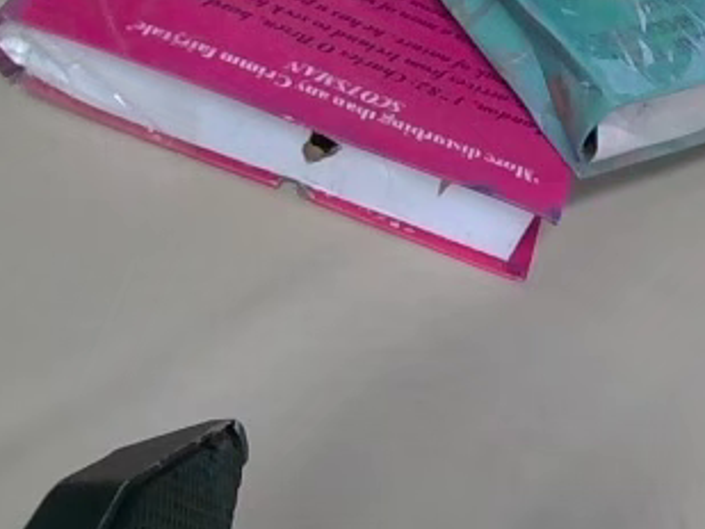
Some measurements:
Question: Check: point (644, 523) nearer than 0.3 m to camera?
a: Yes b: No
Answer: a

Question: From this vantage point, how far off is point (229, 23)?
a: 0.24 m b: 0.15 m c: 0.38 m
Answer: a

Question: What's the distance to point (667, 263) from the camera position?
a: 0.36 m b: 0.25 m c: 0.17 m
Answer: b

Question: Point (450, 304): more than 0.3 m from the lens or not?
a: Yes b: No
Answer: b

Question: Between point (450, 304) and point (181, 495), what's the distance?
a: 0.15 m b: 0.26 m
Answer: a

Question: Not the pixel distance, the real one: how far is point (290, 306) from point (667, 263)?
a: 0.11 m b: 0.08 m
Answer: a

